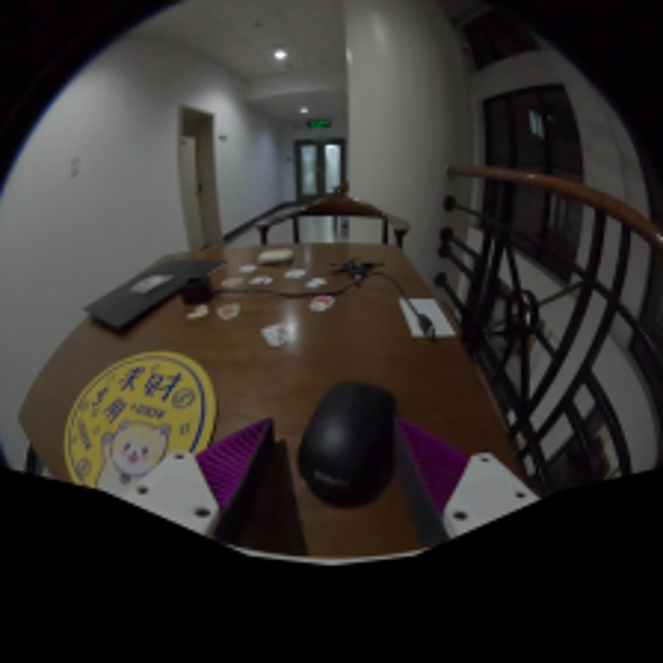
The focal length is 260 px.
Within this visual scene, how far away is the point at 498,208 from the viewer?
0.776 metres

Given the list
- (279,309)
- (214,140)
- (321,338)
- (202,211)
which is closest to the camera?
(321,338)

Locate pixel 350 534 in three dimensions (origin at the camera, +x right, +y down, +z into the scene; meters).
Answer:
(0.012, 0.135, 0.131)

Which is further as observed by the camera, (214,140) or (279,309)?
(214,140)

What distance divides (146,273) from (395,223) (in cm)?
94.7

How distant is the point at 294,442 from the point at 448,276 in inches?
65.59

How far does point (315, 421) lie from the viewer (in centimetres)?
17.1

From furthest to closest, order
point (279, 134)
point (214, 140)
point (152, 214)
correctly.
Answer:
point (279, 134) > point (214, 140) > point (152, 214)

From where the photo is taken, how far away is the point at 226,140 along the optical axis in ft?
10.034

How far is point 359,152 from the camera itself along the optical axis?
4.578 feet

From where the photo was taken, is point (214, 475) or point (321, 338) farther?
point (321, 338)

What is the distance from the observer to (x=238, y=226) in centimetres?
424.5

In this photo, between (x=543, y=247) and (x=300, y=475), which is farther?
(x=543, y=247)

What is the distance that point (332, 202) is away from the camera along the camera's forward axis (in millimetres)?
1281

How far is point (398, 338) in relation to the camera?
31.7 centimetres

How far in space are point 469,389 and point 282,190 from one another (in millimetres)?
7651

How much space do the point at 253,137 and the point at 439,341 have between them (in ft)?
18.639

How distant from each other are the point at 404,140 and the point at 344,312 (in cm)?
137.4

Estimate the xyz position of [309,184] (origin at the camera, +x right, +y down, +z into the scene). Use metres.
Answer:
(-0.640, -4.103, 6.472)

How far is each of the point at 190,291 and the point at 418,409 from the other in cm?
39.3

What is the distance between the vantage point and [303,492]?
16.0 cm

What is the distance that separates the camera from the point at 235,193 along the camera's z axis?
3865 mm

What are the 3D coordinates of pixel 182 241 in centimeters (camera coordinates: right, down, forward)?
(-179.9, -107.3, 259.6)
